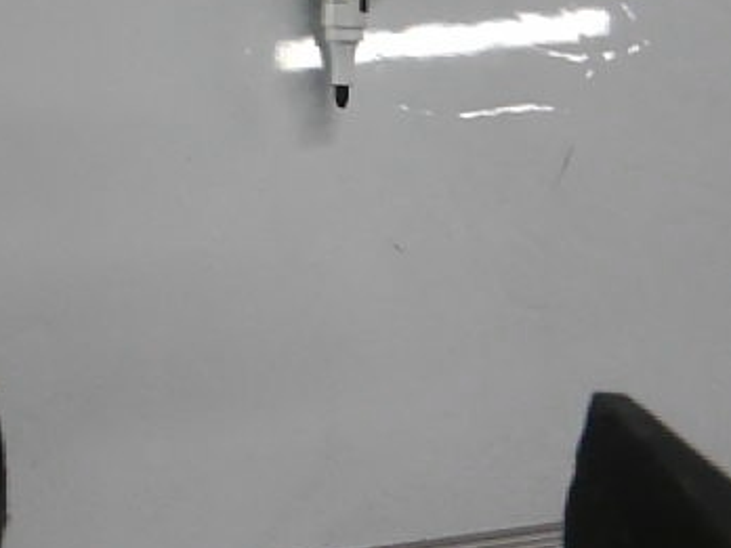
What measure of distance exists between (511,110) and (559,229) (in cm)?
4.5

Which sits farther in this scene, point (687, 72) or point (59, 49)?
point (687, 72)

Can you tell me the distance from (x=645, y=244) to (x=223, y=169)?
5.83 inches

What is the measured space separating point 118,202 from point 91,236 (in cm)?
1.4

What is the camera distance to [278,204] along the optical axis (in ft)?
1.136

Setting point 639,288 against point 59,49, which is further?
point 639,288

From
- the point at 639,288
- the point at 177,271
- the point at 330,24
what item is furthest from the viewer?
the point at 639,288

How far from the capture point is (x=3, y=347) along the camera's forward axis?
0.341 m

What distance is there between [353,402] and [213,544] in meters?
0.068

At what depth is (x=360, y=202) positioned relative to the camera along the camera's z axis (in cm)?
35.0

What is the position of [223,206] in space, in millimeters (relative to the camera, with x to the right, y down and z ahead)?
(-47, -22, 344)

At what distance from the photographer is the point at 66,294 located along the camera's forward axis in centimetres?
34.1

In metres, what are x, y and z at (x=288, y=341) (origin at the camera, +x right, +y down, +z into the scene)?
(-0.026, 0.023, 0.355)

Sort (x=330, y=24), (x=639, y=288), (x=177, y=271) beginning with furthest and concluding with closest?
(x=639, y=288), (x=177, y=271), (x=330, y=24)

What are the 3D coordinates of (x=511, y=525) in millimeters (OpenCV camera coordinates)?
(50, 87, 379)

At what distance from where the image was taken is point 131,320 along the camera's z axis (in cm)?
34.5

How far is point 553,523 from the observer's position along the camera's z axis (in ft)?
1.251

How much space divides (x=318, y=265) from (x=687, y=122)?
5.37 inches

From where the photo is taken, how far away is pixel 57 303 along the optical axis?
341mm

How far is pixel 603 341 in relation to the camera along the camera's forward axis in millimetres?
372

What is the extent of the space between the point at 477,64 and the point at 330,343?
0.352 ft

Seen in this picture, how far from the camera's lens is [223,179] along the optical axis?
1.123 feet

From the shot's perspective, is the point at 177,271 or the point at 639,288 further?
the point at 639,288
